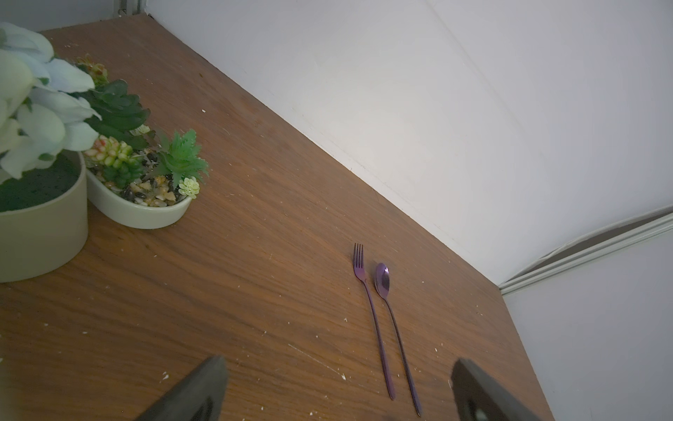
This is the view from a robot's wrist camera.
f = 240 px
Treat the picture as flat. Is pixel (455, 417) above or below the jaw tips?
below
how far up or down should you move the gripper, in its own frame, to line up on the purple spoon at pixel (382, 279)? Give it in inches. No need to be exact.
8in down
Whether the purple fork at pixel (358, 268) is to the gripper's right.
yes
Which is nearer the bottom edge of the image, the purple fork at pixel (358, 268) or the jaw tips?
the jaw tips
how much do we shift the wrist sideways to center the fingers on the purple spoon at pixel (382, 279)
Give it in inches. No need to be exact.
3in to the right
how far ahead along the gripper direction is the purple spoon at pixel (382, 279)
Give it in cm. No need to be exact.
29cm
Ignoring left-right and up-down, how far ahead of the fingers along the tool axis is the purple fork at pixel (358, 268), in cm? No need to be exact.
29cm
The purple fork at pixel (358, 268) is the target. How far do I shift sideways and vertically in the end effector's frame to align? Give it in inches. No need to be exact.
2in to the right; 7in down
